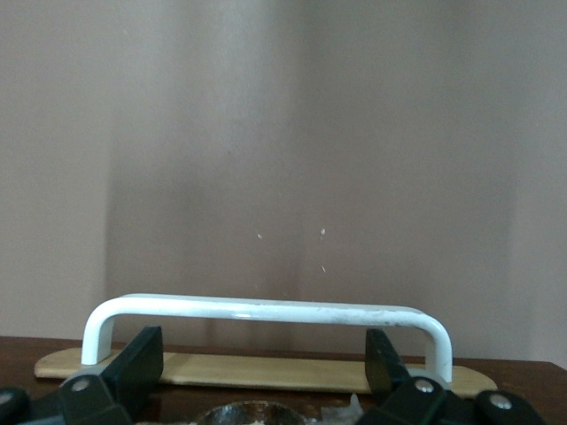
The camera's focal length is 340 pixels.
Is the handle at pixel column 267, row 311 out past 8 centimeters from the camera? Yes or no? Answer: Yes
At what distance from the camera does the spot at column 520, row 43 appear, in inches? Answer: The spot at column 520, row 43 has a depth from the camera of 11.5 inches.
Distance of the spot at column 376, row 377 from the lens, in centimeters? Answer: From where the picture was taken, the spot at column 376, row 377 is about 13.3 centimeters away.
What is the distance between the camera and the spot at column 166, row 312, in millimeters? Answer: The camera sees the spot at column 166, row 312 at a depth of 154 millimeters.
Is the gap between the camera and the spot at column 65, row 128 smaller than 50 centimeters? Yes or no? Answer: Yes
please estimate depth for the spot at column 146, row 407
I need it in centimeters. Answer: The estimated depth of the spot at column 146, row 407 from the camera is 14.2 centimeters.
